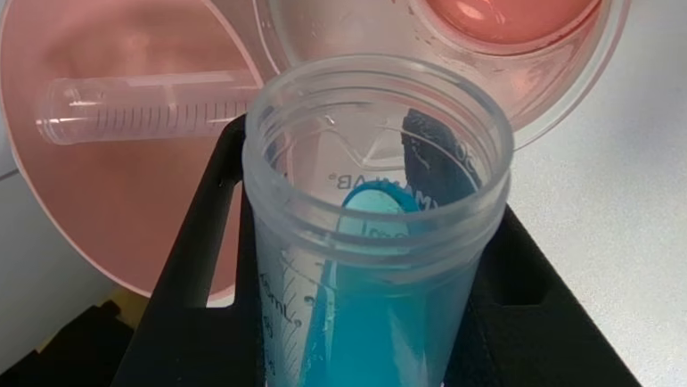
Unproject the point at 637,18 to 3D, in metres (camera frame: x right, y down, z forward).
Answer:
(0.100, -0.060, 0.200)

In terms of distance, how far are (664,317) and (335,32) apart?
17.6 centimetres

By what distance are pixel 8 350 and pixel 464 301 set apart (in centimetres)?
69.2

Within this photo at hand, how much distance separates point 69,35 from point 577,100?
0.219 metres

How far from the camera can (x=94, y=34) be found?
0.258m

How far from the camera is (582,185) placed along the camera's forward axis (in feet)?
0.765

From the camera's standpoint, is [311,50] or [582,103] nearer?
[582,103]

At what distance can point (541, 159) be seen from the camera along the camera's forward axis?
0.236 metres

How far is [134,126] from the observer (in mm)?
254

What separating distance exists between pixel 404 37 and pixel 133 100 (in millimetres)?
123

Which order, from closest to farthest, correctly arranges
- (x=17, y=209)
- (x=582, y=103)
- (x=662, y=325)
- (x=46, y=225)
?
(x=582, y=103) → (x=662, y=325) → (x=17, y=209) → (x=46, y=225)

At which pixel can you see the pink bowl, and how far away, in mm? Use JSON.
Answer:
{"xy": [110, 207], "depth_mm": 273}

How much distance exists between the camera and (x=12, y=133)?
0.814ft

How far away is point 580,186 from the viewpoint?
23.4 centimetres

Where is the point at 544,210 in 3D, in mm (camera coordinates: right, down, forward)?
(82, 7, 244)

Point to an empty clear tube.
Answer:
[145, 109]

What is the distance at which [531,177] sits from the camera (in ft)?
0.790

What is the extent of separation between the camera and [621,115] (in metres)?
0.216
